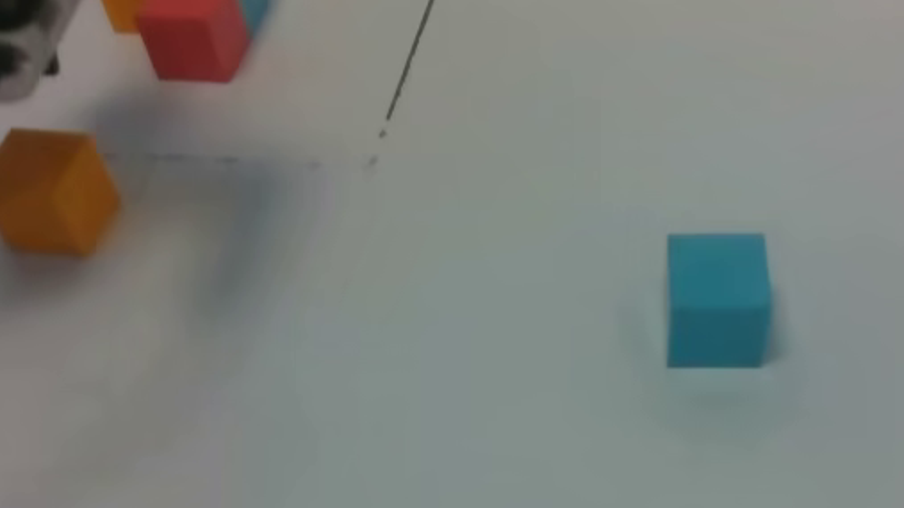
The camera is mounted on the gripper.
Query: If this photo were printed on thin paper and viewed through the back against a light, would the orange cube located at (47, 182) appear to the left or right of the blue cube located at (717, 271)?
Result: right
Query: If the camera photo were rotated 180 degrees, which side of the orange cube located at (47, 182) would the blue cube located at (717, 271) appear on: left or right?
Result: left
